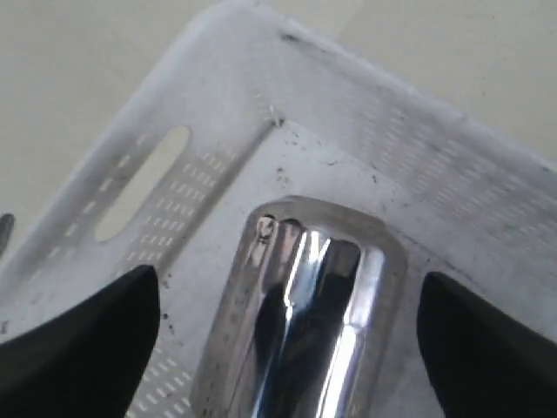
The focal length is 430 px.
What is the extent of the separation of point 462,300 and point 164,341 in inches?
2.88

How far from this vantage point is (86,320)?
0.084 meters

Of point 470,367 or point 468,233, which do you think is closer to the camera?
point 470,367

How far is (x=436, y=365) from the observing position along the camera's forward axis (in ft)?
0.321

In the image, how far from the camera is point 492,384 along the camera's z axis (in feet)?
0.244

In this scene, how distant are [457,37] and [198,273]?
6.93 inches

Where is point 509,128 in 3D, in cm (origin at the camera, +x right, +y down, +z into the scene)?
(11.0, -2.9, 20.5)

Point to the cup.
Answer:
(305, 331)

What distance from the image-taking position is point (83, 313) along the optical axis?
0.288 ft

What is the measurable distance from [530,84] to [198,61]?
6.16 inches

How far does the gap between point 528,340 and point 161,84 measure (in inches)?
5.46

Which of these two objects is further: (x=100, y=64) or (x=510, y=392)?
(x=100, y=64)

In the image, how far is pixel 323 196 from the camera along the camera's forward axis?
211mm

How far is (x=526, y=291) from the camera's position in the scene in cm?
18.9

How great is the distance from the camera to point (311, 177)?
0.701 ft

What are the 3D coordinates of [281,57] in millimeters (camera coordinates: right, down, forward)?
(1, -46, 147)

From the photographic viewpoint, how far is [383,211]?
0.671 ft

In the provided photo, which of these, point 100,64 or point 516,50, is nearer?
point 516,50
